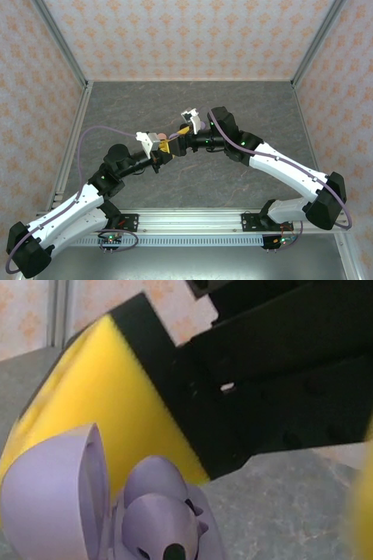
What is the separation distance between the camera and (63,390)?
11.5cm

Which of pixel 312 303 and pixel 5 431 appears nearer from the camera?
pixel 312 303

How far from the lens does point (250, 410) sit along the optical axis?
0.475ft

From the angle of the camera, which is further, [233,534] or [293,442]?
[233,534]

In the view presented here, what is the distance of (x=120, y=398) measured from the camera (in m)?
0.125

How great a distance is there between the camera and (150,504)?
3.06 inches

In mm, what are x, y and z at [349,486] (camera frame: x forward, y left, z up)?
(657, -225, -93)

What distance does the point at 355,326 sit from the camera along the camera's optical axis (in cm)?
11.0

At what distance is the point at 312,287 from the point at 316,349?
0.053 feet

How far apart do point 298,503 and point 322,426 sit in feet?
1.610

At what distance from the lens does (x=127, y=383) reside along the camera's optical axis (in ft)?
0.419

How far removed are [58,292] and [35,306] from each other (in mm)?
51

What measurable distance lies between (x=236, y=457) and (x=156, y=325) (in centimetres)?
4.9

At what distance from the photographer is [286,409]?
0.443 feet

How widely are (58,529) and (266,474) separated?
1.946 ft

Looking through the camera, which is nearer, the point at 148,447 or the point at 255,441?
the point at 148,447

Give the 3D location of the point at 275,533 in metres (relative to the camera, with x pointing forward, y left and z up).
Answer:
(0.538, -0.102, -0.129)

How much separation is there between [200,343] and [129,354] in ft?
0.086

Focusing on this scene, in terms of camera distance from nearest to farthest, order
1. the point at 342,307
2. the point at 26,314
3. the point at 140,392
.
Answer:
the point at 342,307, the point at 140,392, the point at 26,314

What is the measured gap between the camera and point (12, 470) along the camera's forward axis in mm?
75

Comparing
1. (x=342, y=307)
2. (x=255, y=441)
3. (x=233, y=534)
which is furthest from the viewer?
(x=233, y=534)

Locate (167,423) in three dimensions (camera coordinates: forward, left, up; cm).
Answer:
(13.5, 0.6, -0.1)

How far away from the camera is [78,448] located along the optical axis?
0.077 m
